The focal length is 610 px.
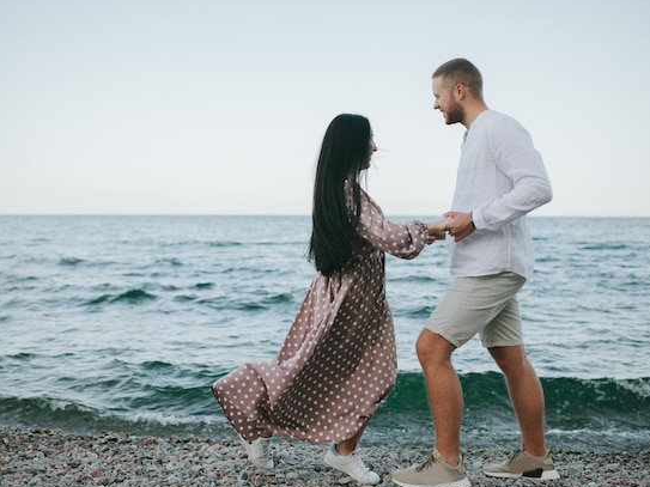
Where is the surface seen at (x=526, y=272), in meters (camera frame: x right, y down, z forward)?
(1.04, 0.15, 3.16)

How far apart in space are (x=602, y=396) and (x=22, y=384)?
664cm

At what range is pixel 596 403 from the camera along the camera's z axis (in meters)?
6.72

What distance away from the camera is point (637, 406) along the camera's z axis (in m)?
6.64

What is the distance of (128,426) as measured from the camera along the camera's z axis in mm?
5938

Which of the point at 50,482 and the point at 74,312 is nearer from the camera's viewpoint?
the point at 50,482

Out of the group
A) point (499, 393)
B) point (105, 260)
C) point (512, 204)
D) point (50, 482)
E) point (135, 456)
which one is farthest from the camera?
point (105, 260)

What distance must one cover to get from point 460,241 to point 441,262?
78.4 ft

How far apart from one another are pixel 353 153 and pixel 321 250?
1.74 feet

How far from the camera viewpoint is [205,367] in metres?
7.93

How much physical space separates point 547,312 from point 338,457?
10.6 m

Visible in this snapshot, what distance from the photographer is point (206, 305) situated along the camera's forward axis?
14.2 meters

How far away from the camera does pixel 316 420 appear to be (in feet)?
10.7

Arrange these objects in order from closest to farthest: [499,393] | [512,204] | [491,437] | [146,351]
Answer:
[512,204] → [491,437] → [499,393] → [146,351]

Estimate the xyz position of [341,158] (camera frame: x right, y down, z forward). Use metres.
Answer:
(0.09, -0.44, 3.16)

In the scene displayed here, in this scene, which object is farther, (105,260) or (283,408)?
(105,260)

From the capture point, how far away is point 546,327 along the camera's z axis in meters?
11.2

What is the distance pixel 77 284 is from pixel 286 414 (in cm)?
1654

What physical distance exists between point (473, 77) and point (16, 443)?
4459mm

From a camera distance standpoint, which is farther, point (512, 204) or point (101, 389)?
point (101, 389)

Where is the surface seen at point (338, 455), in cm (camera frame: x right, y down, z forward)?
(7, 119, 343)

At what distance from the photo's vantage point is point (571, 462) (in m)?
4.70

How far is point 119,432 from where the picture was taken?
5.66 meters
